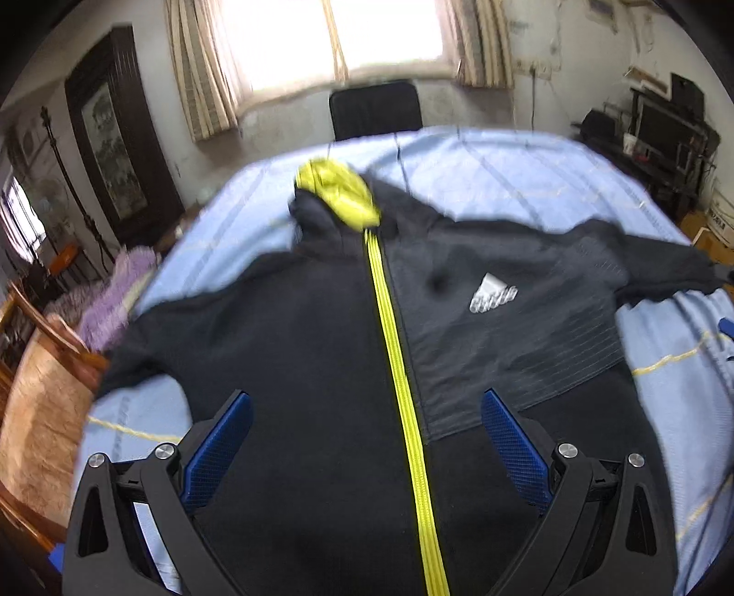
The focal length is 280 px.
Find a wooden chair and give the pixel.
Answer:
[42,411]

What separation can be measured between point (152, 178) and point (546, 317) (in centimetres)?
176.3

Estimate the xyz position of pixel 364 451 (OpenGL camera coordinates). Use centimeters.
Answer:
(-0.3, -8.7, -16.0)

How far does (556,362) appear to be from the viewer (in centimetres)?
16.8

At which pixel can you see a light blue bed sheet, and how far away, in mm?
(504, 160), 448 mm

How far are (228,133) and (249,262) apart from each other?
4.365ft

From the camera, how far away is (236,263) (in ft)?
1.090

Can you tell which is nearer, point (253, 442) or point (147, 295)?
point (253, 442)

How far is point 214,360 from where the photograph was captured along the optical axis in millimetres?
222

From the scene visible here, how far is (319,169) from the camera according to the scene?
422 millimetres

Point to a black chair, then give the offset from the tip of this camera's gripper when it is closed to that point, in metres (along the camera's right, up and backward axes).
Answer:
[376, 107], offset (0.037, 0.968, -0.917)

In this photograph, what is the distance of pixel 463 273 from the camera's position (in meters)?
0.233

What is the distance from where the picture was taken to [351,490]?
143mm

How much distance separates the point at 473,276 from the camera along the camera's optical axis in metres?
0.229

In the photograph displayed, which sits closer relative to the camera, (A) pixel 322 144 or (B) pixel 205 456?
(B) pixel 205 456

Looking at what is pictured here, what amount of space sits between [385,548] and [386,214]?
31.0 centimetres

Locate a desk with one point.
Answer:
(636,166)

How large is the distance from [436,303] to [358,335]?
68 mm

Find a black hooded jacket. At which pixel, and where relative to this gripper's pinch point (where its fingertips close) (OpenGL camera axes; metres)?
(298,347), offset (-0.055, 0.006, -0.090)

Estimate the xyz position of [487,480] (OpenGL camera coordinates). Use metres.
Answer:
(0.070, -0.099, -0.133)

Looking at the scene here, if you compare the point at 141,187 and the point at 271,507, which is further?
the point at 141,187

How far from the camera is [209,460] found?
71 millimetres
